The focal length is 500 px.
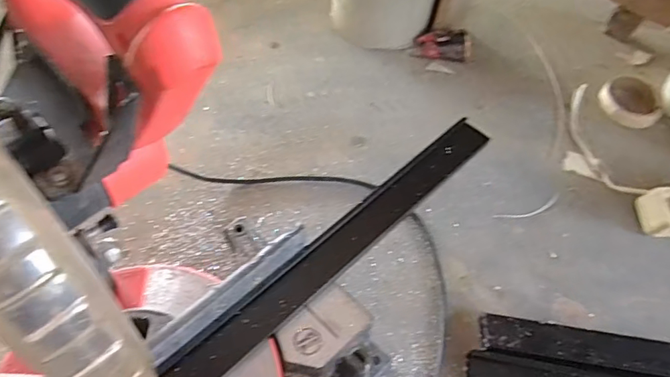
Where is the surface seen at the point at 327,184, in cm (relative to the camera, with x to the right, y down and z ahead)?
(-1.2, -0.5, 70.0)

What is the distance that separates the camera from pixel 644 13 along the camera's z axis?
2.918 ft

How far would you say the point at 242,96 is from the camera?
78.1 cm

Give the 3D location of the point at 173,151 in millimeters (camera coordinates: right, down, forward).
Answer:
(-229, -52, 695)

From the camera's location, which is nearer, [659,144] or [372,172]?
[372,172]

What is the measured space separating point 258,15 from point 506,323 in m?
0.658

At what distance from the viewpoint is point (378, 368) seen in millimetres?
543

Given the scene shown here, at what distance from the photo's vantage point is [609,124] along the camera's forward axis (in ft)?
2.663

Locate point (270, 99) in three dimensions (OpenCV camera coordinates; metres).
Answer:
(-0.103, -0.138, 0.783)

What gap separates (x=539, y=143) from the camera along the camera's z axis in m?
0.784

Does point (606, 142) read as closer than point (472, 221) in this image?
No

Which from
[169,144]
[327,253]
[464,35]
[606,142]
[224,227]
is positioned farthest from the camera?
[464,35]

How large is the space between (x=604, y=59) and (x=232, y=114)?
64.5 cm

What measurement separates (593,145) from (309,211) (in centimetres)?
44.1

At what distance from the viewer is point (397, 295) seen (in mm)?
610

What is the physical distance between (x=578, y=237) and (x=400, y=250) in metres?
0.235

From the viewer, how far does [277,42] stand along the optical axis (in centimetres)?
86.7

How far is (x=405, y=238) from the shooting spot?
2.172 feet

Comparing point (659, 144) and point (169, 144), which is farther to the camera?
point (659, 144)

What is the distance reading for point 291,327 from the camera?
1.627 ft

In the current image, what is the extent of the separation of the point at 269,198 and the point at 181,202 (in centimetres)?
11.7

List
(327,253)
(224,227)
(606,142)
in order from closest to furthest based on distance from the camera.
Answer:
1. (327,253)
2. (224,227)
3. (606,142)

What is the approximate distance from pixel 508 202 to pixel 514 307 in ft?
0.508
